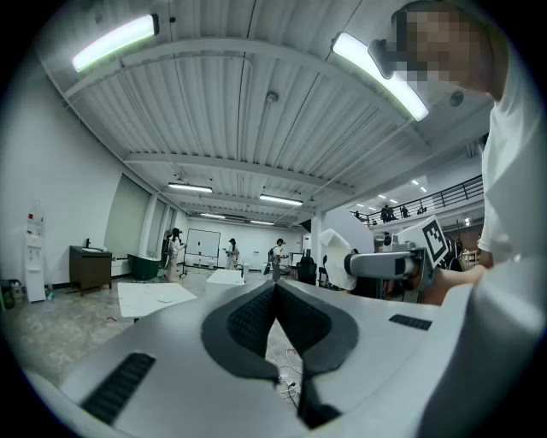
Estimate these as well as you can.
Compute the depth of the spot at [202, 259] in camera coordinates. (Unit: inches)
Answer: 190.2 inches.
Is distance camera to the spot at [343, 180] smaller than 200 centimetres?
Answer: No.
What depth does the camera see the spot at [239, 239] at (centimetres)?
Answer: 514.7 centimetres.
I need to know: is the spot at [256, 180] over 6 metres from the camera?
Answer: No.
